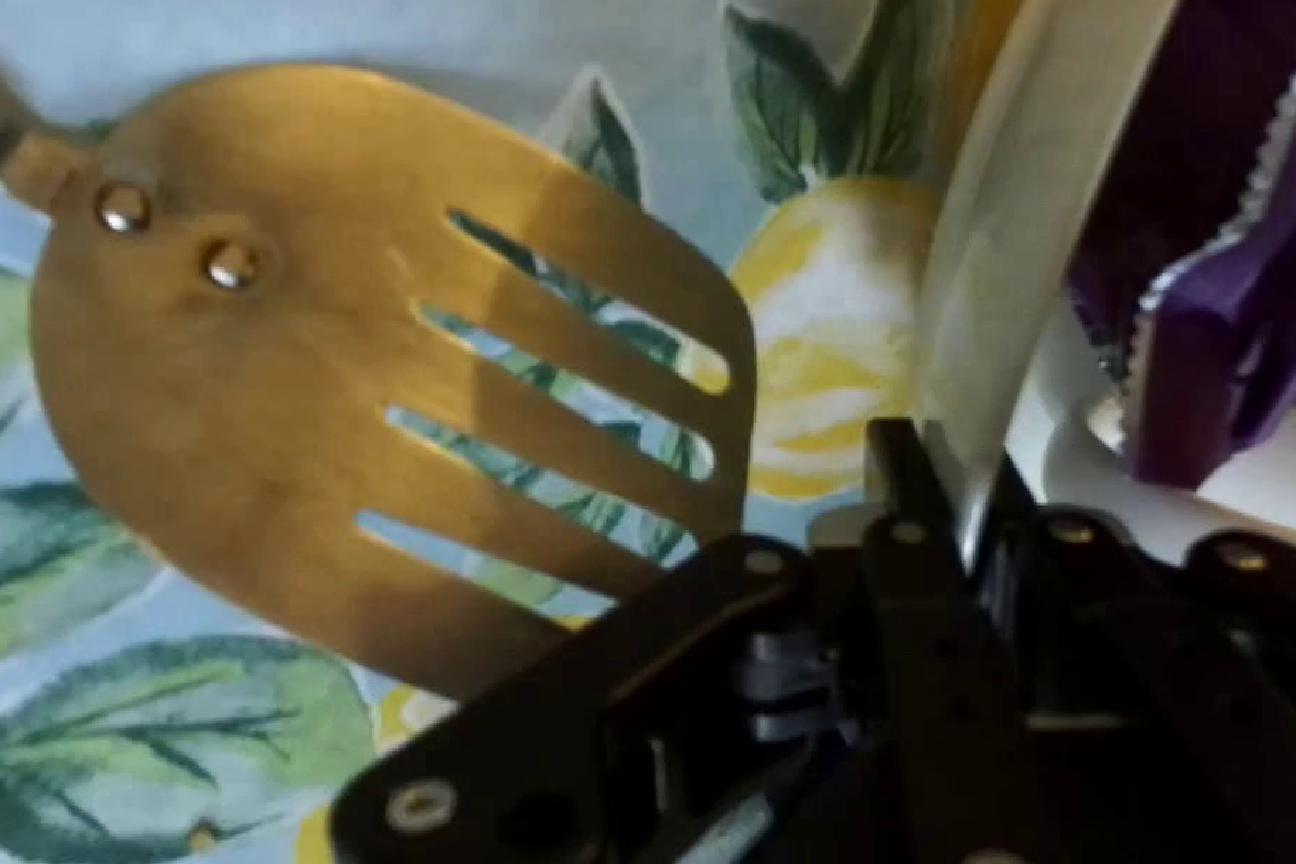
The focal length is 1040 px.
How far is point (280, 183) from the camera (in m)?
0.119
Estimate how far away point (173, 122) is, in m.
0.111
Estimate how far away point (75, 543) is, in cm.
11.7
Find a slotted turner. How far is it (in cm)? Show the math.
Location: (255, 260)
Edge pixels: (147, 539), (390, 79)
Apparent size = √((390 − 147)² + (539 − 79)²) = 520 px
Actual size ≈ 6.2 cm
Distance from the camera = focal length × actual size / apparent size = 1040 × 6.2 / 520 = 12.4 cm
